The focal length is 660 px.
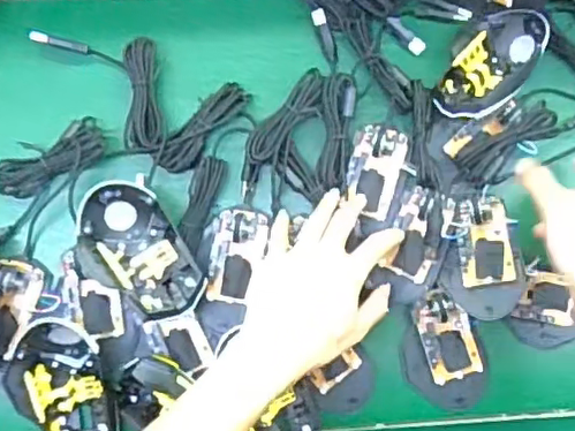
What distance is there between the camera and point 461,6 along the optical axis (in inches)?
22.86

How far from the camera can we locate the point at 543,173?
50.3 cm

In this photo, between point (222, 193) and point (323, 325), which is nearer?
point (323, 325)

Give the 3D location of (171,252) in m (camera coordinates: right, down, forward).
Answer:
(-0.097, 0.032, 0.575)

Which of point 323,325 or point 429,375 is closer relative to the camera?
point 323,325

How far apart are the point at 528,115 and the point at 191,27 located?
314mm

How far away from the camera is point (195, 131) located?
0.59 meters

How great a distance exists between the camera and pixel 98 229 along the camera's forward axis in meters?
0.56

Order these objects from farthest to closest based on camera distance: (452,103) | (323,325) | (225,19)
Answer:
(225,19)
(452,103)
(323,325)

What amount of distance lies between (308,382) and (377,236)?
14.2cm

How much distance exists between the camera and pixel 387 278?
56.9cm

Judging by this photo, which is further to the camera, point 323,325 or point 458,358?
point 458,358

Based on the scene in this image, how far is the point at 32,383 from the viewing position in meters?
0.56

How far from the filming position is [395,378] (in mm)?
581

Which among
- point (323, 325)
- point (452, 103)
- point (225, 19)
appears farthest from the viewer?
point (225, 19)

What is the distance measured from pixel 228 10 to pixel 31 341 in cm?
33.0

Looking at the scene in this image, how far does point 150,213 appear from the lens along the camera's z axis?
1.909 feet

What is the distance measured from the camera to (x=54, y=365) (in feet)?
1.88

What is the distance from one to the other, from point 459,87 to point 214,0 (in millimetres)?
236

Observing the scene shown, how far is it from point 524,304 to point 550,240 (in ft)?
0.39

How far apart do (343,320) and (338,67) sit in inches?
9.54

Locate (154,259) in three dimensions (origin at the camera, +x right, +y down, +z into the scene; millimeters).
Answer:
(-109, 37, 571)

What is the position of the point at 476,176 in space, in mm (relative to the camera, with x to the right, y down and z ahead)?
(167, -34, 569)
